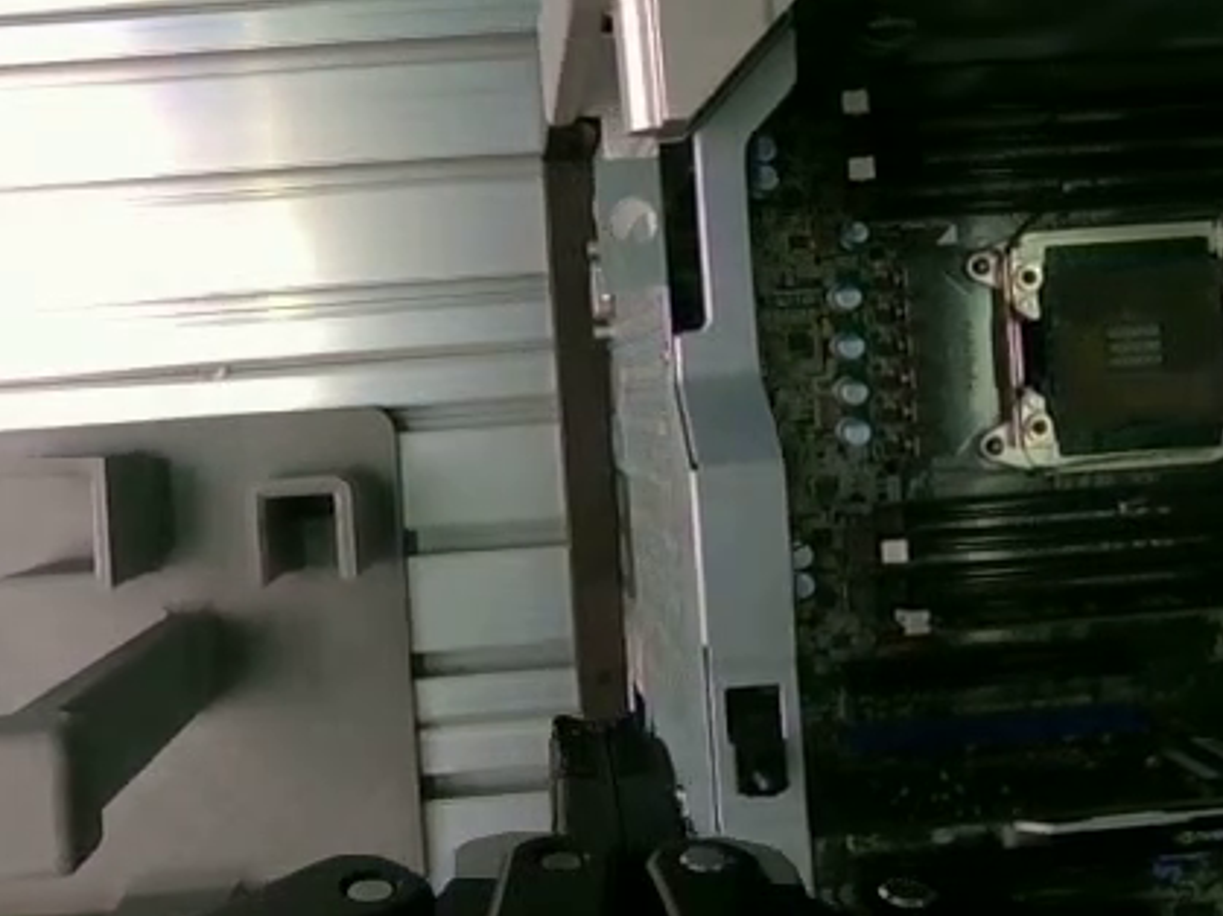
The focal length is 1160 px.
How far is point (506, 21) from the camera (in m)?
0.373
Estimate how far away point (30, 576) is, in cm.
36.0
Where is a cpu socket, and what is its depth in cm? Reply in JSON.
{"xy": [1128, 348], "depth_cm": 35.8}
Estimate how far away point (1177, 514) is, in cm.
35.9
